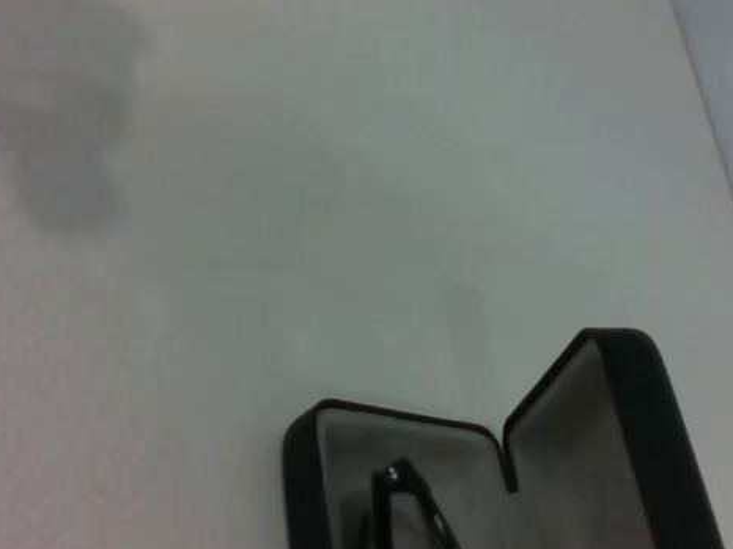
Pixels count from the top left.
> Now find how far the point at [170, 202] is from the point at [488, 143]. [centimeters] No need to be exact. Answer in JSON.
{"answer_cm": 14}
> Is it the point at [560, 176] or the point at [299, 277] that's closer to the camera? Answer in JSON.
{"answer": "point at [299, 277]"}
> Is the point at [579, 279] nearer the camera than the point at [170, 202], or is it the reverse? Answer in JSON.
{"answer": "point at [170, 202]"}
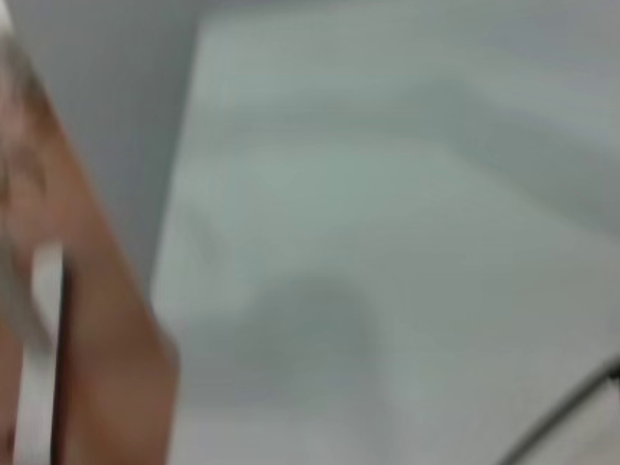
> Now find how far the point at [325, 379] is from the point at [501, 459]. [centimeters] No need to be exact. Answer in JSON.
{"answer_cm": 11}
> Is it the point at [325, 379] or the point at [501, 459] that's closer to the camera? Answer in JSON.
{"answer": "point at [501, 459]"}
> Is the point at [91, 50] nearer the camera than the point at [612, 164], or is it the reverse? Answer in JSON.
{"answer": "point at [612, 164]"}
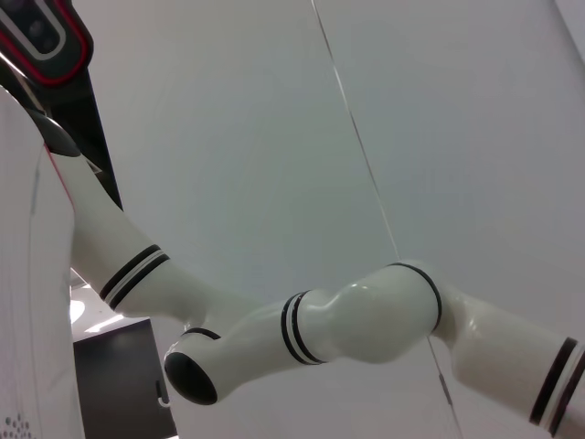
> Now find how far the point at [118, 257] is from the point at [552, 211]. [centimeters] No need to be exact. Answer in JSON.
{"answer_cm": 71}
> Is it the point at [118, 257] or the point at [483, 124] that's closer to the camera? Answer in JSON.
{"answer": "point at [118, 257]"}
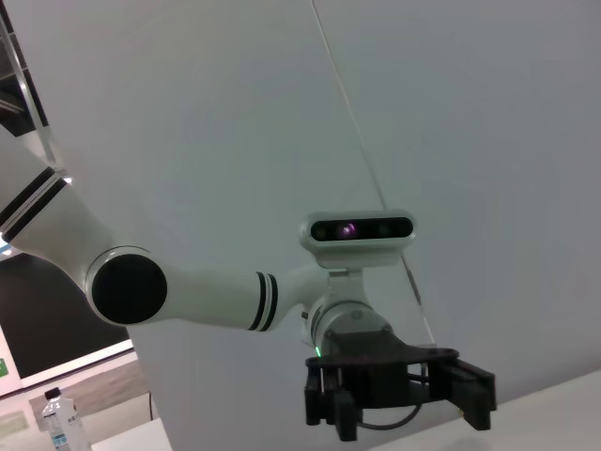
> Now find how far the point at [494, 294] is from the point at [252, 200]. [centimeters] No need to be exact. Answer in JSON.
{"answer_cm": 38}
